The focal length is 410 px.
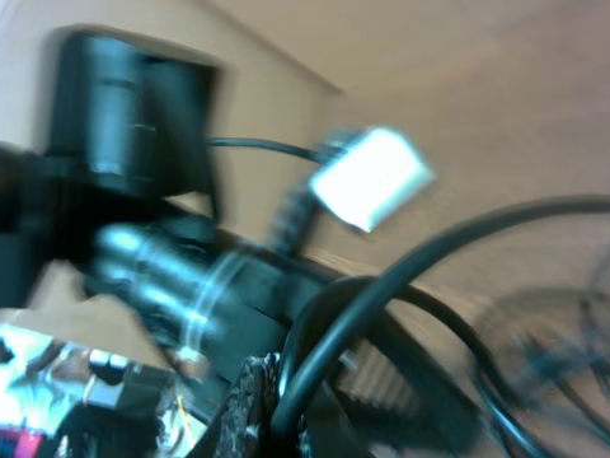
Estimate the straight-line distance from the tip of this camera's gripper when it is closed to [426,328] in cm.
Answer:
44.4

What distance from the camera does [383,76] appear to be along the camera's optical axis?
0.842 m

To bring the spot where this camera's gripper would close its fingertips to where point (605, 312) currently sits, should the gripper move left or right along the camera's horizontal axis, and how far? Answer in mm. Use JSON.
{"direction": "right", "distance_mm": 255}

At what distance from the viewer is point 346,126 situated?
36.23 inches

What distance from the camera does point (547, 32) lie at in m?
0.531

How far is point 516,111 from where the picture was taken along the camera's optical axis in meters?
0.520

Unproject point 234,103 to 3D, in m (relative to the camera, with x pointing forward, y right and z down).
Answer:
(0.942, -0.163, -0.288)

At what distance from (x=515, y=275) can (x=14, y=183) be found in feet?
1.438

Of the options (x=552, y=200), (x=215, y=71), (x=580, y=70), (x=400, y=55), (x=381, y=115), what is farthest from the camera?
(x=381, y=115)

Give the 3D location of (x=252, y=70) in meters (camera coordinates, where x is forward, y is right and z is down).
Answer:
(0.950, -0.123, -0.367)

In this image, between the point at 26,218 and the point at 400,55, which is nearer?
the point at 26,218

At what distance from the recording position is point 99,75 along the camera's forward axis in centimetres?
15.7

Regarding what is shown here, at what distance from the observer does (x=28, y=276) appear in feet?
0.551

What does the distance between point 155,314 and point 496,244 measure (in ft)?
1.324

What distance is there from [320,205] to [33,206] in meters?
0.125

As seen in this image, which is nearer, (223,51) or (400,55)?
(400,55)

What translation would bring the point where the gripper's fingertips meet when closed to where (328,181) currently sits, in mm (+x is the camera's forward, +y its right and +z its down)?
(78, 13, -54)

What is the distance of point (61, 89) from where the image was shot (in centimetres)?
16.1

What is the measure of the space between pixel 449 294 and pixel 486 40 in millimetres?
392

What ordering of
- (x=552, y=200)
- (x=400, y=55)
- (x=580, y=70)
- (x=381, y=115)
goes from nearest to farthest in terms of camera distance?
(x=552, y=200)
(x=580, y=70)
(x=400, y=55)
(x=381, y=115)

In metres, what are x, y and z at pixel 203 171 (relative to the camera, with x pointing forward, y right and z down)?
(0.180, -0.044, -0.025)

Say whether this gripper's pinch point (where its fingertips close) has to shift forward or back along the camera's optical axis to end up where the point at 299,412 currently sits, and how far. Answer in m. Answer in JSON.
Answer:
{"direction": "back", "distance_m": 0.026}

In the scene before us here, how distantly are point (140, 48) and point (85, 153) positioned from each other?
2.02 inches

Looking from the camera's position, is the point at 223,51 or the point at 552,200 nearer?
the point at 552,200

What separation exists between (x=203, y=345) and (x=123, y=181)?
3.04 inches

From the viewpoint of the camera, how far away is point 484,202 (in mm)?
507

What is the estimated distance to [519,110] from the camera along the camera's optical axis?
1.704 ft
